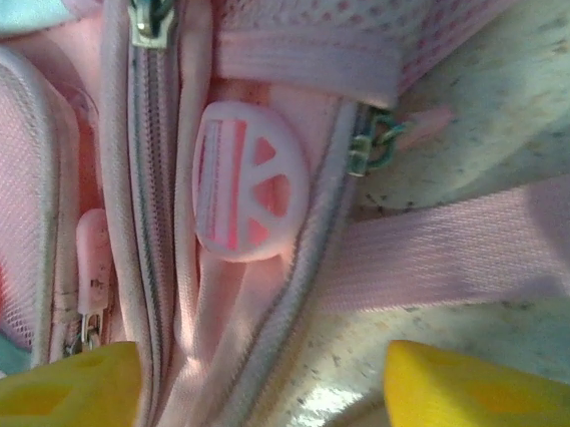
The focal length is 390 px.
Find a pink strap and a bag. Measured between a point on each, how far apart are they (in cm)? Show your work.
Pink strap: at (503, 246), depth ≈ 9.6 cm
Bag: at (145, 188), depth ≈ 9.6 cm
Offset in the image plane ≈ 8.9 cm
Depth offset = 9.6 − 9.6 = 0.0 cm
Straight-line distance = √(offset in the image plane² + depth offset²) = √(8.9² + 0.0²) = 8.9 cm
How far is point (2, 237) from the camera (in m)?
0.12
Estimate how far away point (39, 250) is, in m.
0.11
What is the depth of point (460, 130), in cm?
9.8
